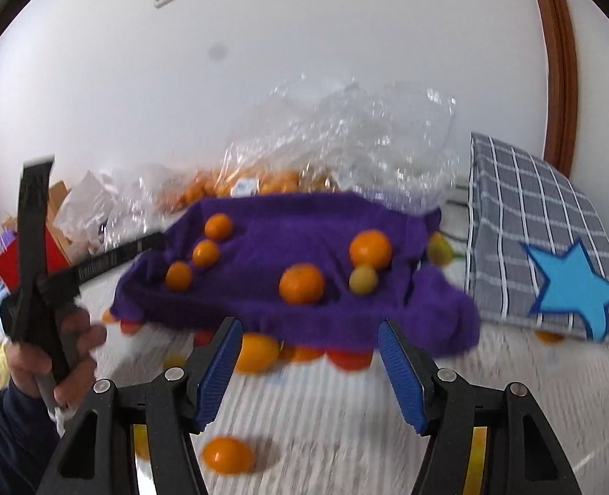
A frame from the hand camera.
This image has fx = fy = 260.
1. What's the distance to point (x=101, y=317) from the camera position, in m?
~0.265 metres
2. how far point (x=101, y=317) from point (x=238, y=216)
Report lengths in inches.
~10.0 inches
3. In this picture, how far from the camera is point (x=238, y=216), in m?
~0.391 metres
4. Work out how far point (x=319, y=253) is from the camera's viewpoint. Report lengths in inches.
~11.7 inches
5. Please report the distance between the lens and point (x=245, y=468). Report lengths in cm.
~12.2 centimetres
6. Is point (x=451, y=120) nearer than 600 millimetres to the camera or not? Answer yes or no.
yes
